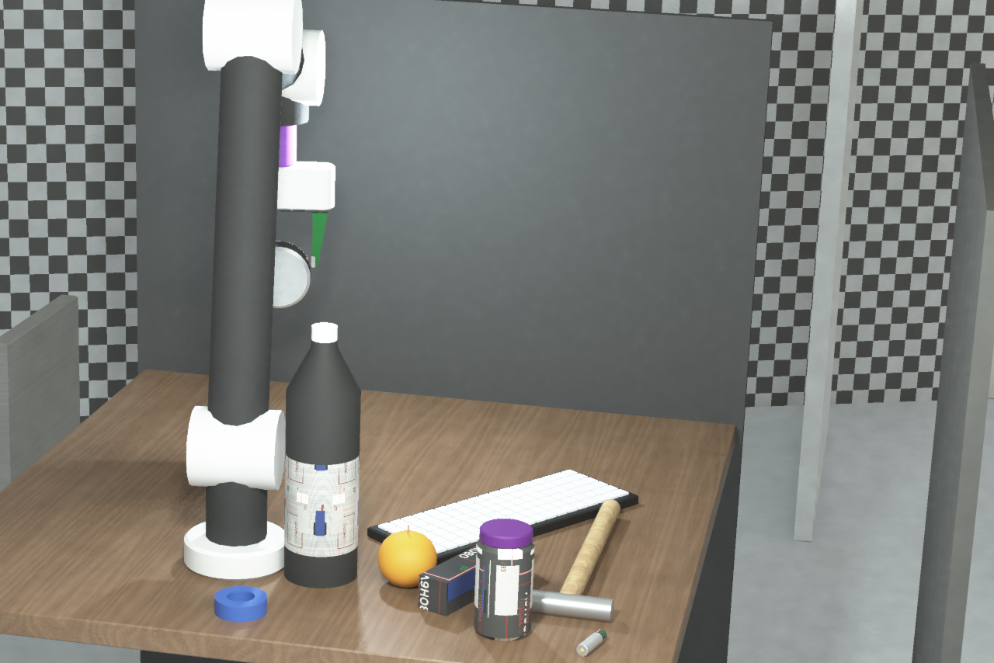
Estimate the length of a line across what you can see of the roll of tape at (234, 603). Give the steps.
True size ~ 5.9 cm
Edge pixels: (214, 603), (266, 603)
Apparent size = 266 - 214 = 52 px
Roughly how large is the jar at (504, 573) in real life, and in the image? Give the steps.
True size ~ 13.7 cm
Edge pixels: (502, 641), (506, 519)
Apparent size = sqrt((506 - 502)**2 + (641 - 519)**2) = 122 px
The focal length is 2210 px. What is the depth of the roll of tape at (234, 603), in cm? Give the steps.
Distance = focal length * true size / apparent size = 2210 * 5.9 / 52 = 250.8 cm
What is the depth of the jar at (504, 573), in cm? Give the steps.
Distance = focal length * true size / apparent size = 2210 * 13.7 / 122 = 248.2 cm
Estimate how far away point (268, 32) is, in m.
2.56
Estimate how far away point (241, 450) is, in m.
2.60
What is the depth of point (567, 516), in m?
2.83
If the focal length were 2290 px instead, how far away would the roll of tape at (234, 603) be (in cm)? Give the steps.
Distance = focal length * true size / apparent size = 2290 * 5.9 / 52 = 259.8 cm
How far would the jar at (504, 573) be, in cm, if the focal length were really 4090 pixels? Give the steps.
Distance = focal length * true size / apparent size = 4090 * 13.7 / 122 = 459.3 cm
